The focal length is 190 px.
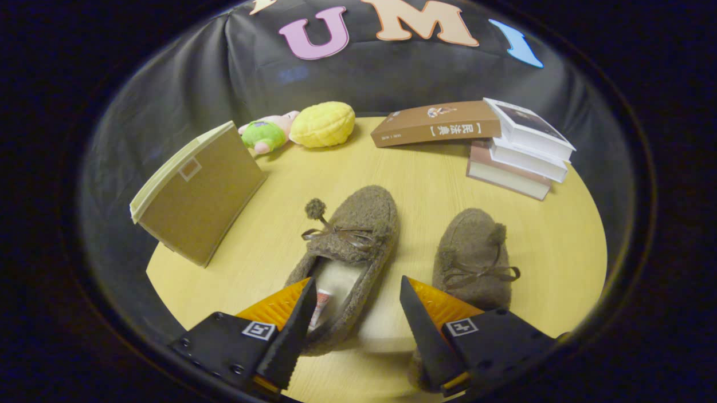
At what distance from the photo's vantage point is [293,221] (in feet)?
0.99

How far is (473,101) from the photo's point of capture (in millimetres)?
332

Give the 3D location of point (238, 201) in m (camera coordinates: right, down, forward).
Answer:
(-0.250, -0.002, 0.334)

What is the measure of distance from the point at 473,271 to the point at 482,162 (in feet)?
0.77

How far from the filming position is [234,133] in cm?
28.9

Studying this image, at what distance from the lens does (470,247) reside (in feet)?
0.46

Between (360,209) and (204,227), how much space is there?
0.948 ft

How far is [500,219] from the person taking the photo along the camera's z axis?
225 millimetres

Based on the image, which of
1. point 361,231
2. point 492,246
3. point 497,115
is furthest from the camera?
point 497,115

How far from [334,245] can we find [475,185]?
262mm

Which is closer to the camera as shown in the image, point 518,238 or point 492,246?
point 492,246

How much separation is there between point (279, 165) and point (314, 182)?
0.15 meters

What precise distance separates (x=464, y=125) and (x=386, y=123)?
19.0cm

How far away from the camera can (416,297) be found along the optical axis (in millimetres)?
100

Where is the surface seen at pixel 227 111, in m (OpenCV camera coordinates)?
(-0.634, -0.512, 0.643)

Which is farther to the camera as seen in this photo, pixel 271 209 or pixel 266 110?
pixel 266 110

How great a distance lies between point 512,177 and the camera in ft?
0.79

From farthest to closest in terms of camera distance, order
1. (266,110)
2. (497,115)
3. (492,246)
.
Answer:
(266,110) > (497,115) > (492,246)

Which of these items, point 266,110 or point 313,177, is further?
point 266,110

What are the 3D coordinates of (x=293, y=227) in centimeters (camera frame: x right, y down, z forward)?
(-10.5, 4.8, 29.1)

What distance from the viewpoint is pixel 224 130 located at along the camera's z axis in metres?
0.27

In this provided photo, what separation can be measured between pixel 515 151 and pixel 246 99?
1035mm

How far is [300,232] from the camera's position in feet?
0.92
